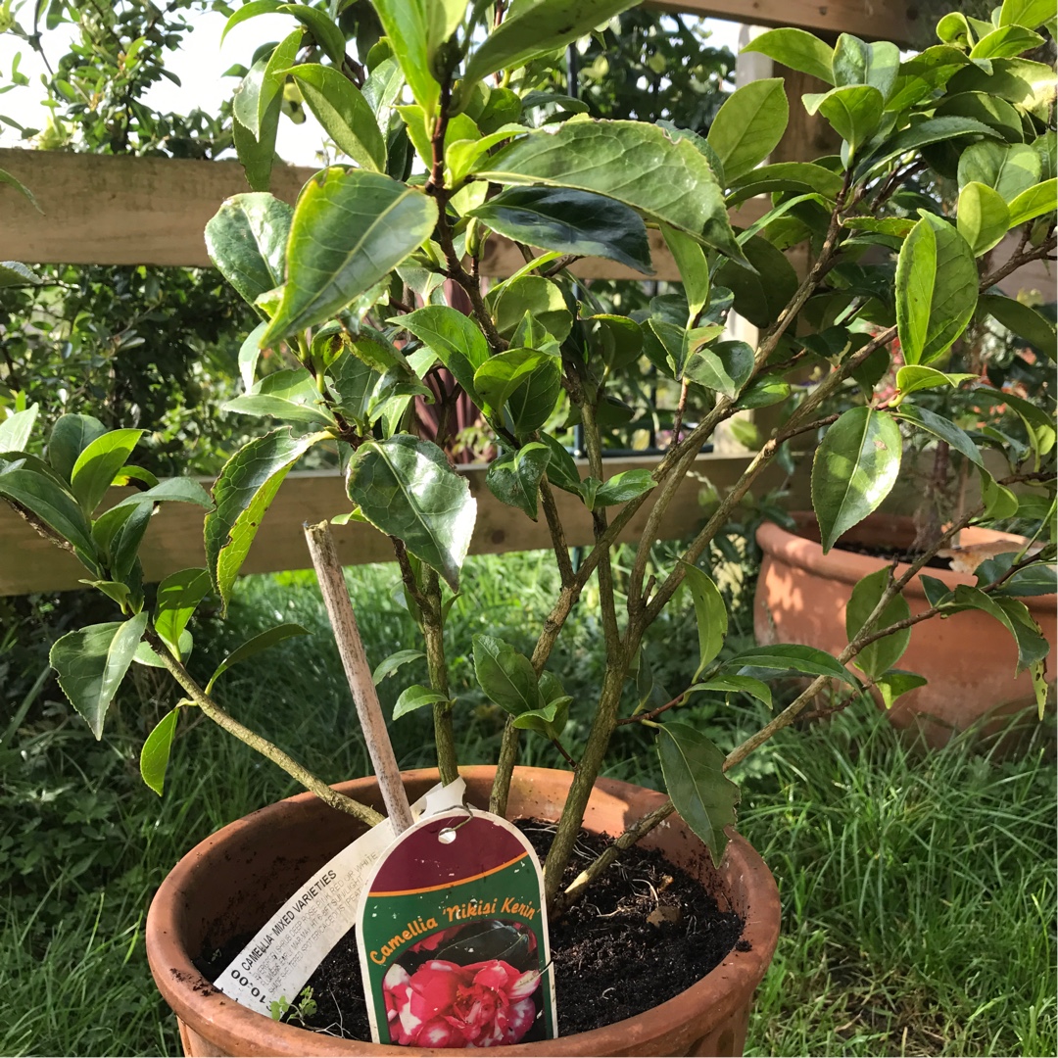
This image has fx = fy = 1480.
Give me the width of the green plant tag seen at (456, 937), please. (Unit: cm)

8.2 centimeters

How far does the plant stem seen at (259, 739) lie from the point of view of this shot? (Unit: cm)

73.3 centimeters

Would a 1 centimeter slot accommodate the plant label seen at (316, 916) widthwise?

no

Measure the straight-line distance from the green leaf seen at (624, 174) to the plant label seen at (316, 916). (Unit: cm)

38.7 centimeters

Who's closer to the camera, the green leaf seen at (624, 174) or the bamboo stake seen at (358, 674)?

the green leaf

